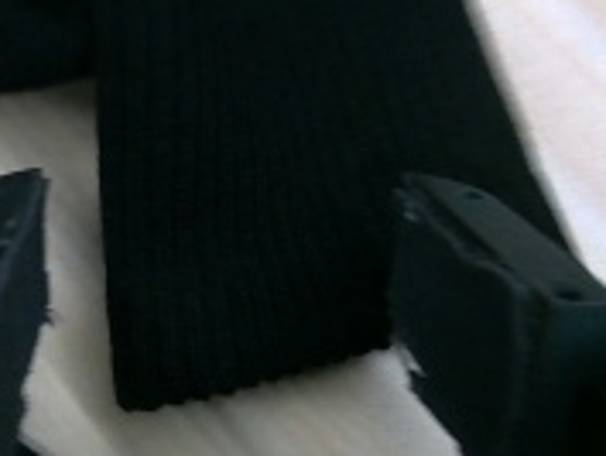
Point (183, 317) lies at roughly 11.3 centimeters from the camera.
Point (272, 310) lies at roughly 9.9 centimeters from the camera.
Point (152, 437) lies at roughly 11.4 centimeters from the camera.
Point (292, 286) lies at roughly 10.0 centimeters from the camera.
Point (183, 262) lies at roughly 9.9 centimeters from the camera.
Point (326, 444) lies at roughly 12.0 centimeters from the camera.
